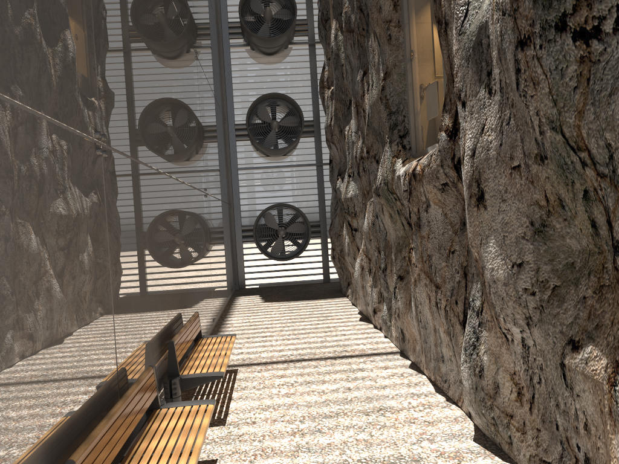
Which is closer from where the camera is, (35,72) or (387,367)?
(35,72)

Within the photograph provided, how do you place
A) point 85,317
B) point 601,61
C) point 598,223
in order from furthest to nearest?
1. point 85,317
2. point 598,223
3. point 601,61

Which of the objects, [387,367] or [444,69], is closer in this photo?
[444,69]

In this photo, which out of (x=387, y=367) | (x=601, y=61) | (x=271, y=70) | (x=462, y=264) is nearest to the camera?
(x=601, y=61)

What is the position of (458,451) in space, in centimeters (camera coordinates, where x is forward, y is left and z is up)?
(423, -118, -173)

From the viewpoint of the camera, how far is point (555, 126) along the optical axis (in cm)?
299

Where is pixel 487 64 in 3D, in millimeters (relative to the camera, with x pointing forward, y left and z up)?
(3921, -1302, 1223)

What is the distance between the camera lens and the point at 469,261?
4.84 m

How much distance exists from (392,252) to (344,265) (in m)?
5.18

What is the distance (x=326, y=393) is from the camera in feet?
19.2

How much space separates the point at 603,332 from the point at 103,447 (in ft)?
9.33

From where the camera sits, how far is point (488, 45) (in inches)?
152

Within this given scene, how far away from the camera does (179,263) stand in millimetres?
6644

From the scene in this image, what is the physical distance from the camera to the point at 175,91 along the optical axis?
721 centimetres

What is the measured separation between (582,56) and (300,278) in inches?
546

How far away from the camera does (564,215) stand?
3.28 m

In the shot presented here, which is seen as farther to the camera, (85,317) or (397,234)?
(397,234)

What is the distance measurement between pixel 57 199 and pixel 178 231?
3794 mm

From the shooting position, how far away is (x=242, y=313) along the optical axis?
11490mm

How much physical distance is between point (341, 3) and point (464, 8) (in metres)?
7.41

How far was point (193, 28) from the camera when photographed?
31.8ft

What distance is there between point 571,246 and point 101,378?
310 cm

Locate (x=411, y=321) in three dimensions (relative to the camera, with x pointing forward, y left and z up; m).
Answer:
(6.67, -1.27, -1.11)
